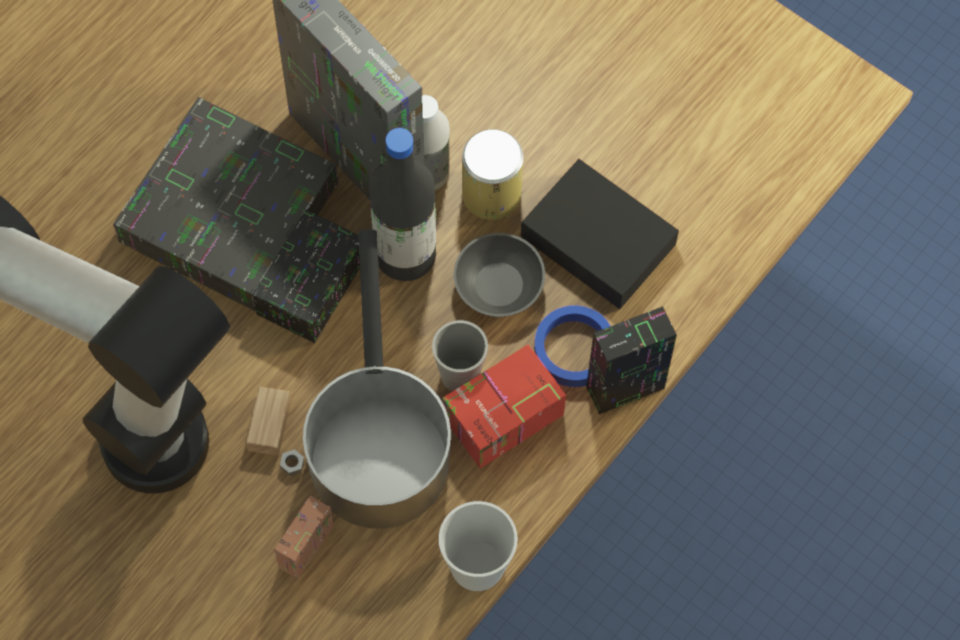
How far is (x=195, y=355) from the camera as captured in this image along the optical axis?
7.387 feet

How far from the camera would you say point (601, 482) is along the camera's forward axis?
3574 mm

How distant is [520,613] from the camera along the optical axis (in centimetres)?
349.0

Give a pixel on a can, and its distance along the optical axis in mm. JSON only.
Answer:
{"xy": [492, 174], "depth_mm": 2720}

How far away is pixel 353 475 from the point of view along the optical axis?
8.793ft

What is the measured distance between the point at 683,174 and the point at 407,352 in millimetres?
421

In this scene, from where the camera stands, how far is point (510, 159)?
8.950ft

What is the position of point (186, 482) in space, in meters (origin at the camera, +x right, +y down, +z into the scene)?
(-0.347, 0.192, 2.674)

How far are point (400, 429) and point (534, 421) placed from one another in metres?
0.164

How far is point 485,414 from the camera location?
104.17 inches

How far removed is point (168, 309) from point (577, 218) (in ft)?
2.286

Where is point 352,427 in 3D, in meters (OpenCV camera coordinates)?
(-0.152, 0.129, 2.704)

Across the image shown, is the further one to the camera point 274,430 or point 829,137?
point 829,137

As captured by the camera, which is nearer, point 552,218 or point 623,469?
point 552,218

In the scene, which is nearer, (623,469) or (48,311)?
(48,311)

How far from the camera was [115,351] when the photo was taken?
87.18 inches

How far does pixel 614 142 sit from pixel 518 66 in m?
0.163

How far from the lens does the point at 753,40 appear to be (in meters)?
2.922
